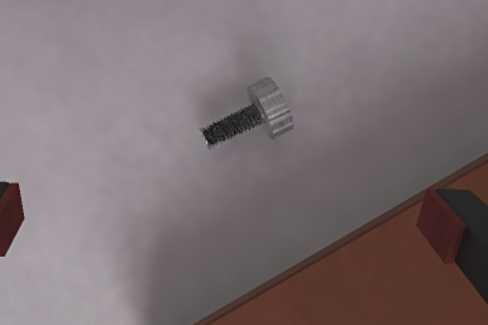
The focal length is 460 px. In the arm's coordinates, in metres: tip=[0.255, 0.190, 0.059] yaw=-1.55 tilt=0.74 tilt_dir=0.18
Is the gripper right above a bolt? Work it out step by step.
Bolt: at (261, 110)
Where the gripper would land, going straight down: (231, 230)
Gap right in the picture ~ 0.013 m
Gap up in the picture ~ 0.047 m
Picture right, in the arm's axes = (cos(yaw), sin(yaw)) = (cos(-1.55), sin(-1.55)) = (0.021, -1.000)
Picture up, in the arm's axes = (-sin(yaw), cos(yaw)) = (1.000, 0.021)
Move = gap right * picture right + gap up * picture up = 0.013 * (0.021, -1.000) + 0.047 * (1.000, 0.021) = (0.047, -0.012) m
New position = tip + move = (0.255, 0.190) + (0.047, -0.012) = (0.302, 0.178) m
Length of the move = sqrt(0.047**2 + (-0.012)**2) = 0.049 m
Lined up (within 0.02 m)? 0.049 >= 0.02, so no
